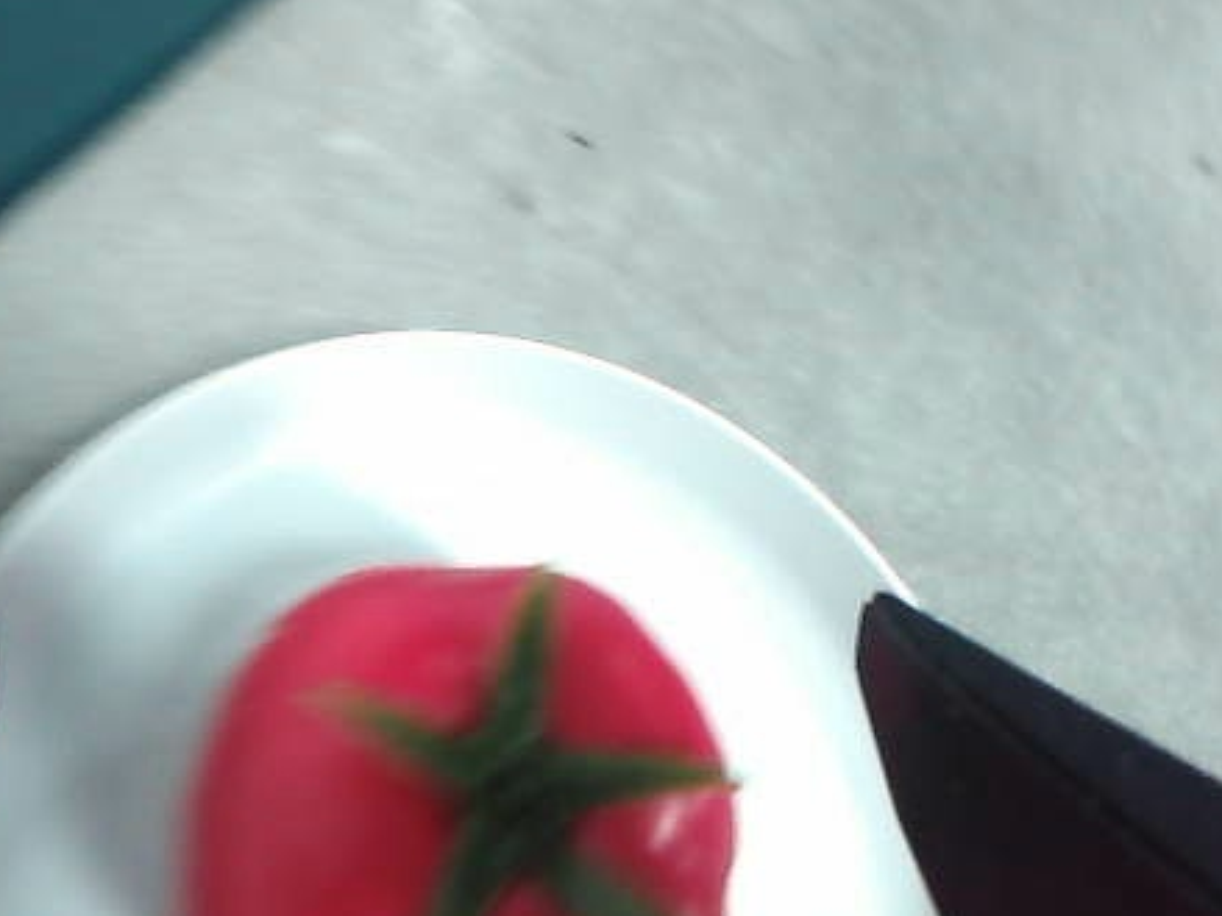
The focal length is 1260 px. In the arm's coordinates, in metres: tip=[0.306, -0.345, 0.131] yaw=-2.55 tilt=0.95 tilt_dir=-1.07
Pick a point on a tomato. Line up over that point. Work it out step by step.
Tomato: pixel (469, 806)
Where the gripper would land: (401, 749)
Gap right in the picture ≈ 0.009 m
Gap up in the picture ≈ -0.007 m
Picture right, in the arm's axes = (cos(yaw), sin(yaw)) = (cos(-2.55), sin(-2.55)) = (-0.830, -0.558)
Picture up, in the arm's axes = (-sin(yaw), cos(yaw)) = (0.558, -0.830)
Move = gap right × picture right + gap up × picture up = 0.009 × (-0.830, -0.558) + (-0.007) × (0.558, -0.830) = (-0.011, 0.001) m
New position = tip + move = (0.306, -0.345) + (-0.011, 0.001) = (0.295, -0.344) m
Length of the move = √((-0.011)² + 0.001²) = 0.011 m
Already lined up (within 0.02 m)? 0.011 < 0.02, so yes
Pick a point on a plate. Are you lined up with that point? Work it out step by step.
Plate: pixel (160, 524)
Where the gripper would land: (401, 749)
Gap right in the picture ≈ -0.038 m
Gap up in the picture ≈ 0.053 m
Picture right, in the arm's axes = (cos(yaw), sin(yaw)) = (cos(-2.55), sin(-2.55)) = (-0.830, -0.558)
Picture up, in the arm's axes = (-sin(yaw), cos(yaw)) = (0.558, -0.830)
Move = gap right × picture right + gap up × picture up = -0.038 × (-0.830, -0.558) + 0.053 × (0.558, -0.830) = (0.061, -0.023) m
New position = tip + move = (0.306, -0.345) + (0.061, -0.023) = (0.367, -0.368) m
Length of the move = √(0.061² + (-0.023)²) = 0.065 m
Lined up (within 0.02 m)? 0.065 ≥ 0.02, so no
